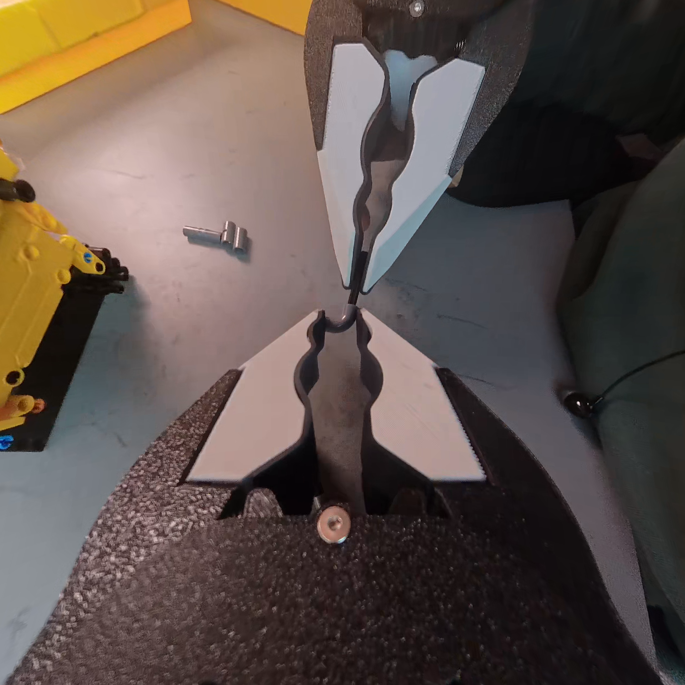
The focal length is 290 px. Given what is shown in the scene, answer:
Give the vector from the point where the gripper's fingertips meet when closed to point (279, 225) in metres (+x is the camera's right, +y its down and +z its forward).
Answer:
(-0.044, -0.067, 0.047)

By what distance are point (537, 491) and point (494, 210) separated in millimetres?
224

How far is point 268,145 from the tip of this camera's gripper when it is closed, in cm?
17.0

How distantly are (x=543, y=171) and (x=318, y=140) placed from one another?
18.6cm

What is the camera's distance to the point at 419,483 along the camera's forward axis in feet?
0.21

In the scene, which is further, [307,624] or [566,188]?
[566,188]

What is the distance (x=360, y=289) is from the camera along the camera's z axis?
150 mm

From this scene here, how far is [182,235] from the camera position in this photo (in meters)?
0.19

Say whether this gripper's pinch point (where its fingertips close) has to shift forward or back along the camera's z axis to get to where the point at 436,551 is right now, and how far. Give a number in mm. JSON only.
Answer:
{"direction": "back", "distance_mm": 104}

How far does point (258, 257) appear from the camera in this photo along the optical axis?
0.620 feet

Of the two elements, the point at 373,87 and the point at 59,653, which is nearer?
the point at 59,653

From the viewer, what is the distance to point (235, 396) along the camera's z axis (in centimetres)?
8.5

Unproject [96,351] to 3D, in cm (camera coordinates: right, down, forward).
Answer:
(-13.5, 0.5, 15.8)

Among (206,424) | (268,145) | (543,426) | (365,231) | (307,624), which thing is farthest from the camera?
(268,145)

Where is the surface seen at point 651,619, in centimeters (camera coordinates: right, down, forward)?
(15.3, 13.7, 14.2)

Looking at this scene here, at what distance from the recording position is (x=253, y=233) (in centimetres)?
19.5

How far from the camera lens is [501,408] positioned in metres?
0.17

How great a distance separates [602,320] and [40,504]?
11.81 inches

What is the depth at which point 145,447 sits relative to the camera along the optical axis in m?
0.14

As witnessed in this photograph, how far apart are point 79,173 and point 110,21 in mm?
123

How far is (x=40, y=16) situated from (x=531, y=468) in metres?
0.36

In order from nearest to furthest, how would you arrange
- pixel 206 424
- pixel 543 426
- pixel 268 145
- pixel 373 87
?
1. pixel 206 424
2. pixel 373 87
3. pixel 543 426
4. pixel 268 145

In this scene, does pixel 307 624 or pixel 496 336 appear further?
pixel 496 336

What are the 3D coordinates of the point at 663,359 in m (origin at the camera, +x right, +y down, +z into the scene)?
(0.154, 0.008, 0.138)

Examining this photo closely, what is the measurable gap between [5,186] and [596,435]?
288mm

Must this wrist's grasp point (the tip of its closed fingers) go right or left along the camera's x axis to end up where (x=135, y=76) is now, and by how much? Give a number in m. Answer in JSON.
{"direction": "left", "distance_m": 0.173}

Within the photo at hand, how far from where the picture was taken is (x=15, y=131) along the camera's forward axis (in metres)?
0.21
